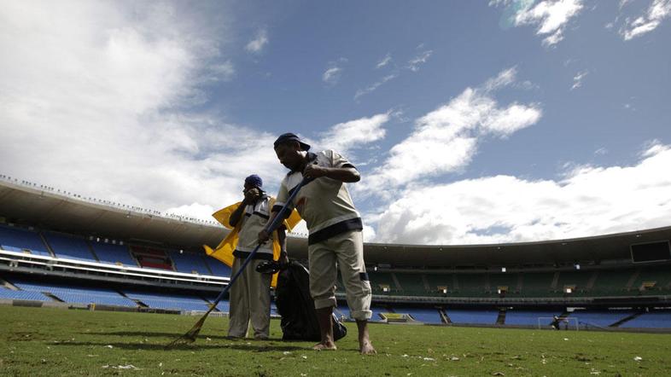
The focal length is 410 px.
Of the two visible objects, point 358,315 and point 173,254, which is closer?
point 358,315

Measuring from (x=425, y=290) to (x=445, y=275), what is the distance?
3.54 meters

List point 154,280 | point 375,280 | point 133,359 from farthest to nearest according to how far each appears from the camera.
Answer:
point 375,280 → point 154,280 → point 133,359

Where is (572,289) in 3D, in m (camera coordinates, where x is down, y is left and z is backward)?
(8.83, -20.67, -35.62)

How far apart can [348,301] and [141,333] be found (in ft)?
9.04

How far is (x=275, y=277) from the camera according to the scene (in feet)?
16.8

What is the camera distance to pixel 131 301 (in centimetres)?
2886

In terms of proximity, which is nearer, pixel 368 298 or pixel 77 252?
pixel 368 298

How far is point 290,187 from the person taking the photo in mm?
4016

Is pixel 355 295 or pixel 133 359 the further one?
pixel 355 295

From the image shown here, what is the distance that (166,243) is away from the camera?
1447 inches

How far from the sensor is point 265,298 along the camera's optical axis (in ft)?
15.9

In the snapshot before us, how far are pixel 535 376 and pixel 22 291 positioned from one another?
102 feet

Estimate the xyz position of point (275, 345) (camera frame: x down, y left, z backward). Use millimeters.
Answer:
(1387, 530, -3596)

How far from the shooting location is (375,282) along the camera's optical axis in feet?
134

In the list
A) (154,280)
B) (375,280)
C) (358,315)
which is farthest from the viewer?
(375,280)

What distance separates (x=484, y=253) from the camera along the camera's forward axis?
38.4 m

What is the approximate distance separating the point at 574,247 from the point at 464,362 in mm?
37633

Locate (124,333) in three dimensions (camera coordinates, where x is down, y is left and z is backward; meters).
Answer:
(1.56, 2.27, -4.39)

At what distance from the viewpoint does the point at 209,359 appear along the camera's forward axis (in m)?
2.50

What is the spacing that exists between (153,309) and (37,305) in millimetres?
6088

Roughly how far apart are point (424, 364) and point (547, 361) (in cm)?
117

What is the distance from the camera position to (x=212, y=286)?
1412 inches
